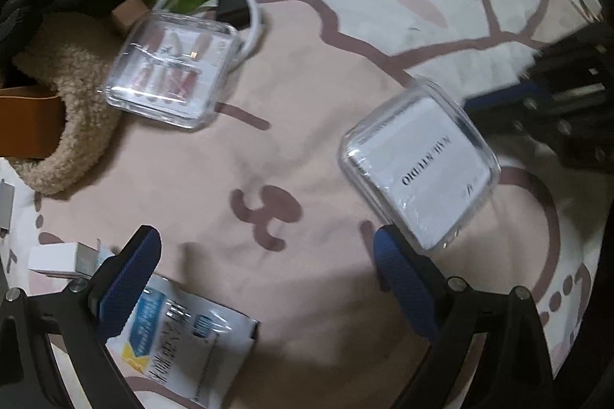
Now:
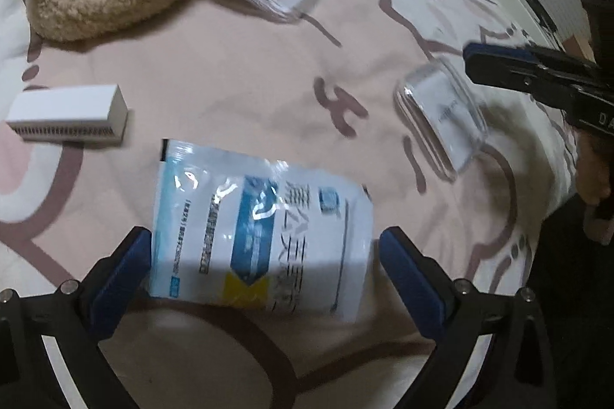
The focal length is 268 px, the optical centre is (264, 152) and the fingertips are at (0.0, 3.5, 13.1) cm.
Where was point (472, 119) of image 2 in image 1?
[475, 154]
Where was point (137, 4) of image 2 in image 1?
[76, 161]
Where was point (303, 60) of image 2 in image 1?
[219, 173]
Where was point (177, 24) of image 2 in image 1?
[118, 160]
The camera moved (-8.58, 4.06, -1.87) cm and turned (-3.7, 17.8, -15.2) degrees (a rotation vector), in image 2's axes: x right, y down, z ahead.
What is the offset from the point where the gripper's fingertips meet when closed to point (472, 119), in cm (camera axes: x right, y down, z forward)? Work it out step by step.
In image 1: (475, 154)
Lens distortion: too large to triangulate
Depth by eye ≈ 15.2 cm
Right of the camera ≈ 15.2 cm
Down from the camera ≈ -2.4 cm
From the fingertips = (right, down, depth) − fingertips = (15.2, -2.4, 15.2) − (0.0, 3.5, 13.1) = (15.2, -5.9, 2.1) cm
Would closing now pinch that exact spot? no
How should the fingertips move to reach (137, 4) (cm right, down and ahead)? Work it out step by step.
In image 1: (76, 161)
Lens distortion: too large to triangulate
Depth by eye ≈ 11.6 cm
Right of the camera ≈ -6.9 cm
Down from the camera ≈ -8.0 cm
From the fingertips = (right, down, depth) − fingertips = (-6.9, -8.0, 11.6) − (0.0, 3.5, 13.1) = (-6.9, -11.5, -1.5) cm
Would closing now pinch that exact spot? no
